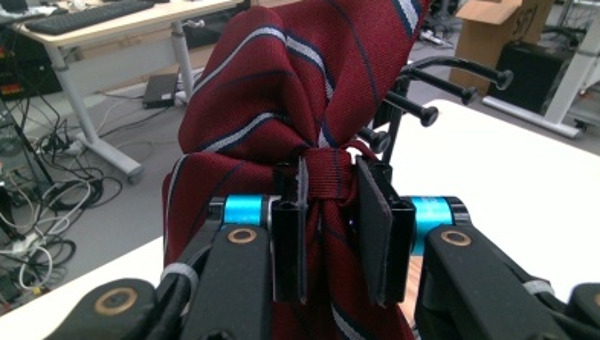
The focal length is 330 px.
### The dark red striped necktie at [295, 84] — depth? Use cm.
9.3 cm

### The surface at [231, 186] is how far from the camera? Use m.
0.095 m

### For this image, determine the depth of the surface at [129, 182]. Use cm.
145.5 cm

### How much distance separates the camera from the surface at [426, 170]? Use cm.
45.4 cm

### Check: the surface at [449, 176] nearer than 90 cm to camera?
yes

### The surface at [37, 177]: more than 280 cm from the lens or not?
no

